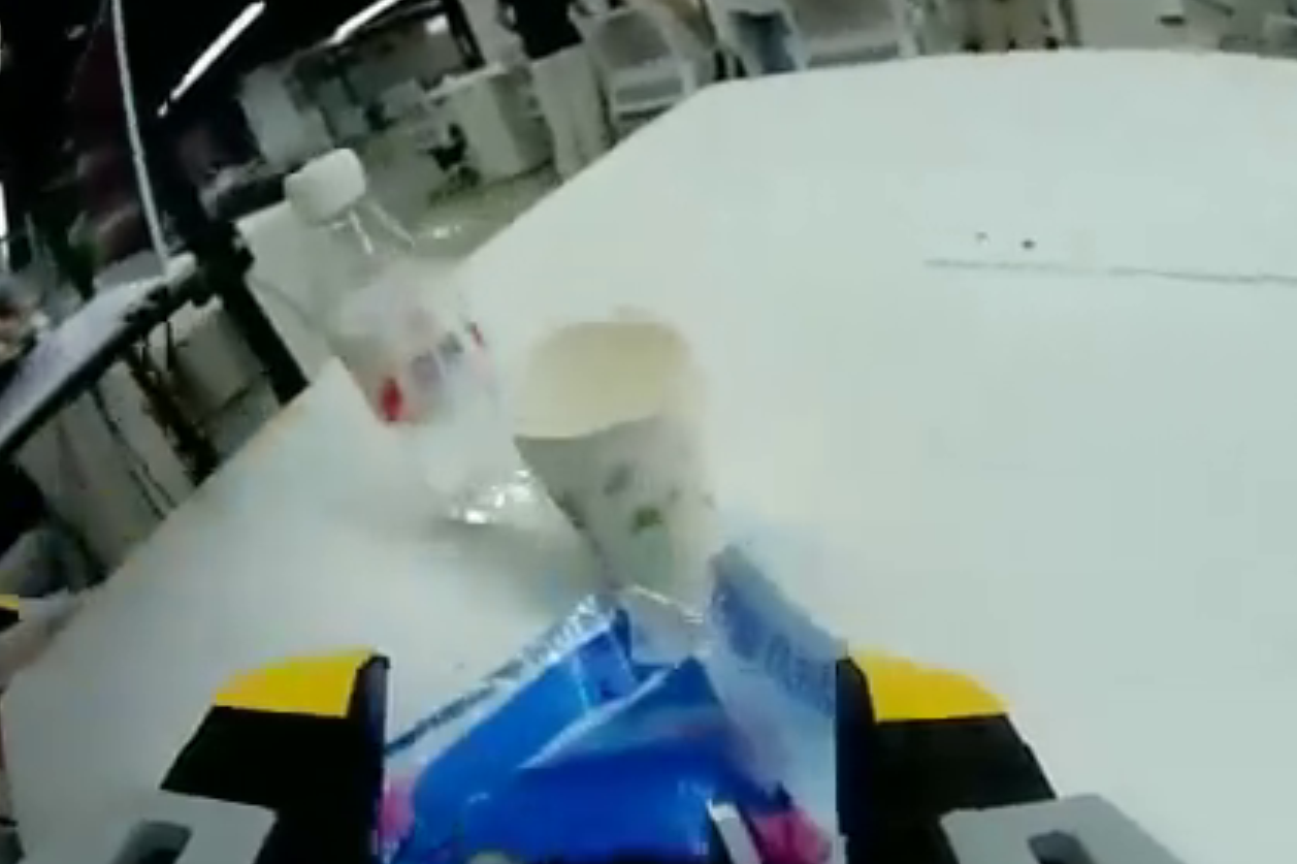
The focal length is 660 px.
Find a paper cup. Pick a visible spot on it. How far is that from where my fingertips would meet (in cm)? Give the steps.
Where the fingertips would meet: pixel (650, 618), depth ≈ 12.8 cm
Paper cup: pixel (608, 397), depth ≈ 20.9 cm
Ahead = object depth - fingertip depth = 20.9 - 12.8 = 8.1 cm
Right of the fingertips ≈ -0.7 cm
Down from the fingertips ≈ -4.0 cm
Total distance = √(ahead² + right² + down²) = √(8.1² + (-0.7)² + (-4.0)²) = 9.1 cm
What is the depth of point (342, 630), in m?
0.27
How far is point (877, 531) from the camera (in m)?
0.22
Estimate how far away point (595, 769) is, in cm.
14.6
